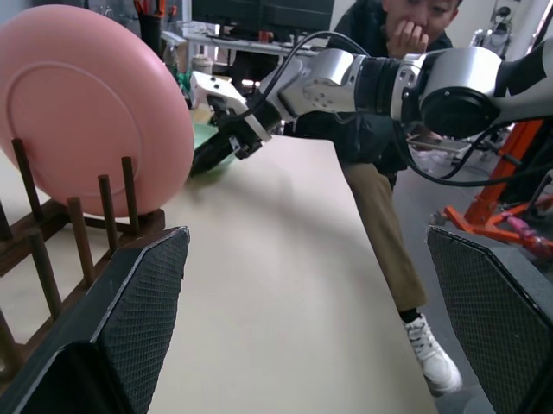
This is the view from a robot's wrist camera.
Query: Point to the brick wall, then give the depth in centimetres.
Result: brick wall not visible
Query: Depth of pixel (137, 154) from the viewer? Use centimetres. Round it.
Result: 31
